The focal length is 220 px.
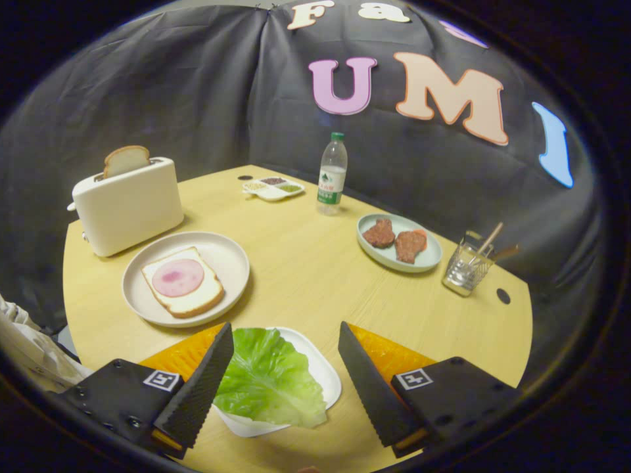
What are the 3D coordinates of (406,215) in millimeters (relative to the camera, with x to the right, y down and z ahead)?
(320, -85, 707)

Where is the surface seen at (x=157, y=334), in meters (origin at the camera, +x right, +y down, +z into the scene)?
(-0.211, 0.152, 0.205)

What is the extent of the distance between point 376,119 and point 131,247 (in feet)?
2.644

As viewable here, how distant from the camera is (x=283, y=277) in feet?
1.150

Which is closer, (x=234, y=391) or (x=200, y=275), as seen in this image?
(x=234, y=391)

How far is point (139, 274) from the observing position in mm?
258

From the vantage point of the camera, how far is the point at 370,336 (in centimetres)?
12.1

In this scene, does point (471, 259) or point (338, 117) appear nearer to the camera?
point (471, 259)

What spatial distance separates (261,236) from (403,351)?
38.9 cm

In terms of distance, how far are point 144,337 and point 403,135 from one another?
0.833m

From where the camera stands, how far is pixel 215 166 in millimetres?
928

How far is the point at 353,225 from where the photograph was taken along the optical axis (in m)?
0.525

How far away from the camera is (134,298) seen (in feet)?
0.715

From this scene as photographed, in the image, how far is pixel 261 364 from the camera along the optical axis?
0.193 m

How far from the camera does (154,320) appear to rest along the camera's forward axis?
0.196 meters

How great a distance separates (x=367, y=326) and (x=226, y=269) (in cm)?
24.3

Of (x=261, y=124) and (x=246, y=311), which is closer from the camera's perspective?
(x=246, y=311)

